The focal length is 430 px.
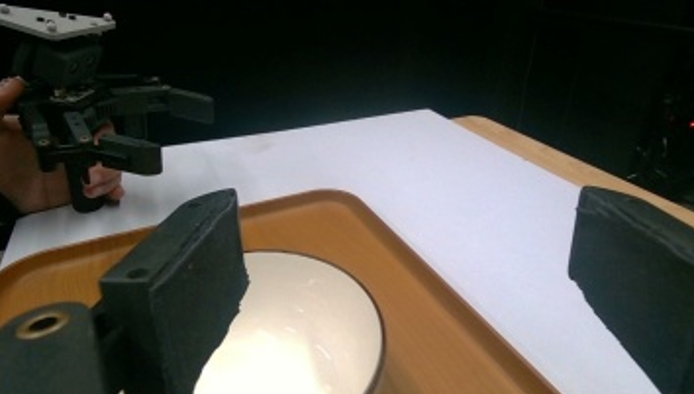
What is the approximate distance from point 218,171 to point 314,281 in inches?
10.81

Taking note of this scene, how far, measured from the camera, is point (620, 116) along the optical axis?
1.352 meters

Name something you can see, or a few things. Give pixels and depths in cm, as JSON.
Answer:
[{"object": "tray", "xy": [424, 281], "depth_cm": 29.6}, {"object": "bowl", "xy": [297, 340], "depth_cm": 19.0}]

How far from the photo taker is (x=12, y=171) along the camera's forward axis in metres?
0.352

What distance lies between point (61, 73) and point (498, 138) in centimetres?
51.2

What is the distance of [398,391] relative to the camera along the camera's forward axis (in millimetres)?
225

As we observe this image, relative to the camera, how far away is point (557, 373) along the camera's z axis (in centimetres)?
23.6

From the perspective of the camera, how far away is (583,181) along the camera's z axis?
1.571 feet

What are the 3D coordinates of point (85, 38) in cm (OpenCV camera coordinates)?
(-20.0, -12.2, 33.1)

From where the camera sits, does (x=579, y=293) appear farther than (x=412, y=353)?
Yes

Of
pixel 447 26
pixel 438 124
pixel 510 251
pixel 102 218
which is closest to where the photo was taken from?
pixel 510 251

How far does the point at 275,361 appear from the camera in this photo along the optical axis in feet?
0.589

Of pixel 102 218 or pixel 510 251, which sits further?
pixel 102 218

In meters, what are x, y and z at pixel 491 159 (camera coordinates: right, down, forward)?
(0.169, -0.044, 0.490)

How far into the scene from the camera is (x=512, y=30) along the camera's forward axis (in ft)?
4.321

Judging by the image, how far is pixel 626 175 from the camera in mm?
1412

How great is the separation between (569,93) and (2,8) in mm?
1508

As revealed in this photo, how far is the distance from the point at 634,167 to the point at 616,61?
0.392 meters
